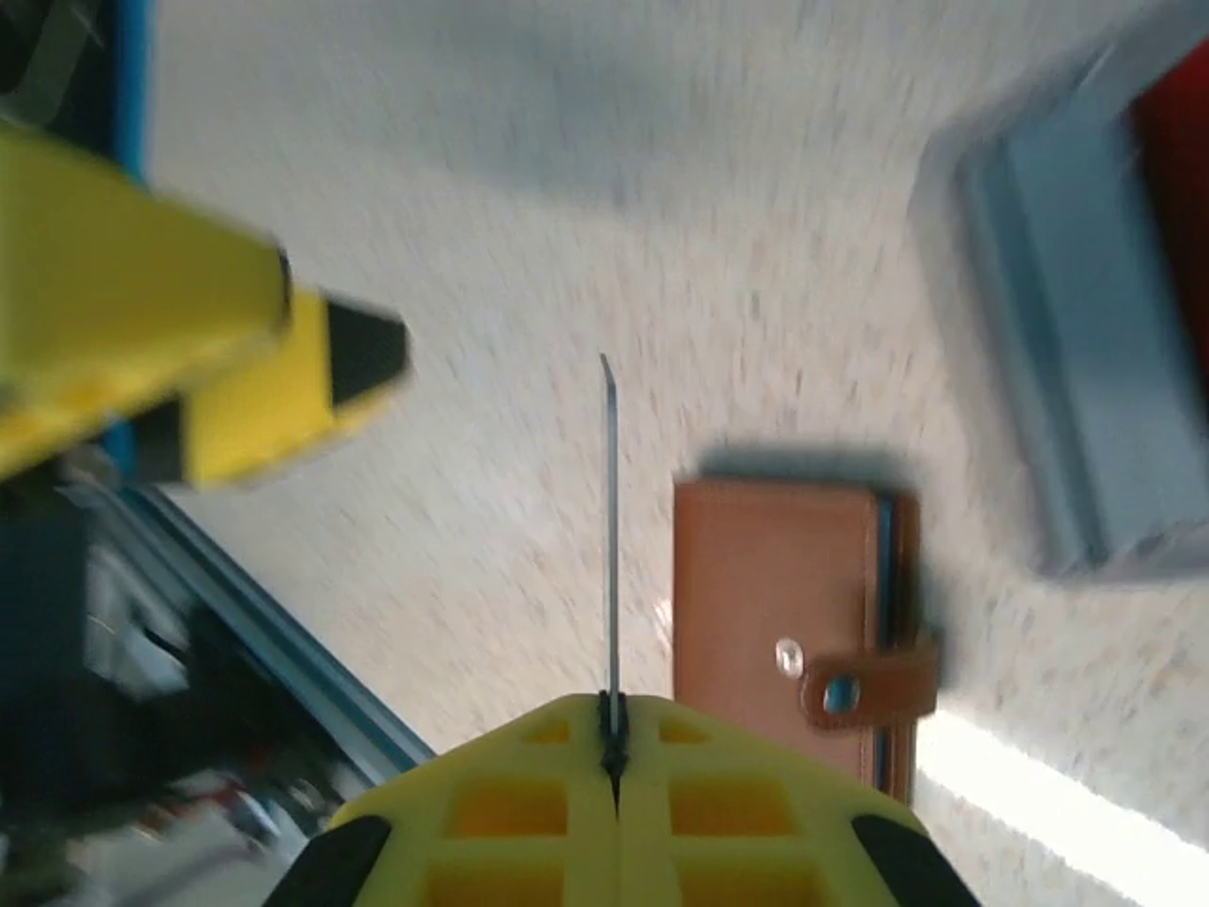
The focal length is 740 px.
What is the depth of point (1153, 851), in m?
0.186
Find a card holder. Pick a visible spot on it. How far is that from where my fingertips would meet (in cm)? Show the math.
Where the fingertips would meet: pixel (618, 736), depth ≈ 9.3 cm
Card holder: pixel (800, 643), depth ≈ 22.3 cm
Ahead = object depth − fingertip depth = 22.3 − 9.3 = 13.0 cm
Right of the fingertips ≈ 5.7 cm
Down from the fingertips ≈ 2.0 cm
Straight-line distance = √(ahead² + right² + down²) = √(13.0² + 5.7² + 2.0²) = 14.3 cm
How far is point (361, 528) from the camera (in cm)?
39.9
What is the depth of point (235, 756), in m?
0.456
